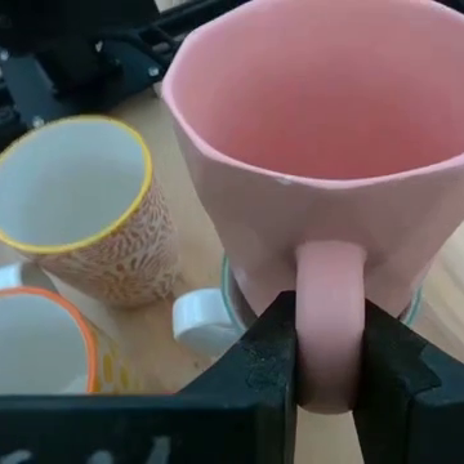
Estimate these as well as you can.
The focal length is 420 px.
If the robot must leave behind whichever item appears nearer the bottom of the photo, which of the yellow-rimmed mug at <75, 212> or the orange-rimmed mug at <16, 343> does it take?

the yellow-rimmed mug

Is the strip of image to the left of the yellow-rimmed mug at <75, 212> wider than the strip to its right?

no

